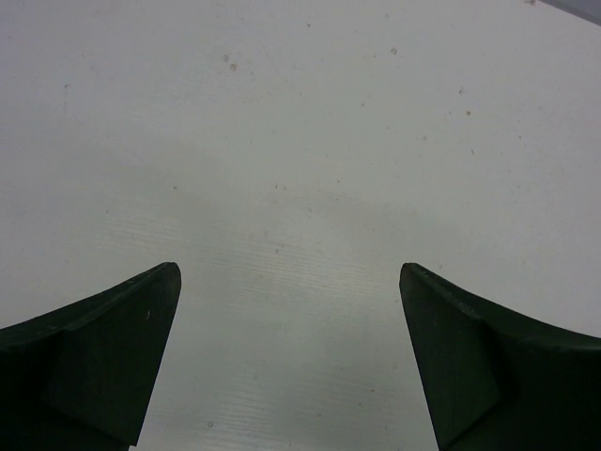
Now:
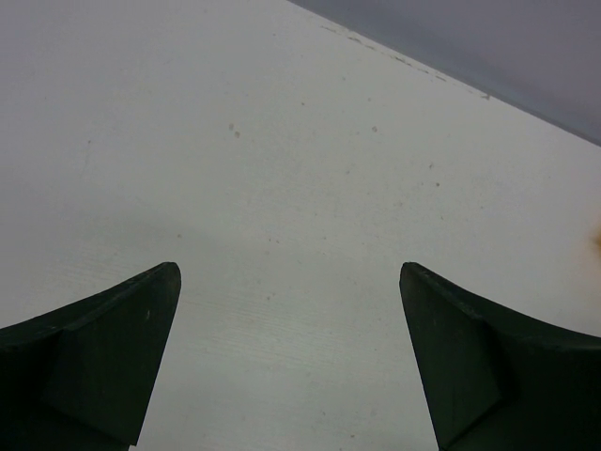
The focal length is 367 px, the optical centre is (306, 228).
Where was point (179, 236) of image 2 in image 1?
[175, 188]
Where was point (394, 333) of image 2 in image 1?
hidden
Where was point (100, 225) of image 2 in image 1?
[88, 181]
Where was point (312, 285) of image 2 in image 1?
[325, 234]
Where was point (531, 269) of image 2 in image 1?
[575, 206]
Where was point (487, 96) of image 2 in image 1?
[532, 1]
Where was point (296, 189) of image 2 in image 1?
[303, 127]
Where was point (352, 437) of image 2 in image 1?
[372, 392]
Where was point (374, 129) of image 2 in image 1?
[393, 50]
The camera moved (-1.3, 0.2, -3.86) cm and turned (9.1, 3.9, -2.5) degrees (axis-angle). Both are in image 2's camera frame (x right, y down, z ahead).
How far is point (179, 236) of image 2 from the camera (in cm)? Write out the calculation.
In image 1: (175, 188)
Lens distortion: small
Corrected for the turn = (175, 188) rotated by (-9.1, -3.9, 2.5) degrees = (148, 240)
Parallax in x = 148 - 179 = -31 px
Pixels from centre = 148 - 306 = -158 px
Depth = (focal length · move right - pixels from centre · move ahead) / parallax = (367 · (-1.3) - (-158) · (-3.86)) / (-31) = (-477.1 - 609.88) / (-31) = -1086.98 / (-31) = 35.1 cm
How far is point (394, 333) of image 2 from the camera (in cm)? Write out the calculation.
In image 1: hidden, so can't triangulate
Depth ≈ 38.3 cm
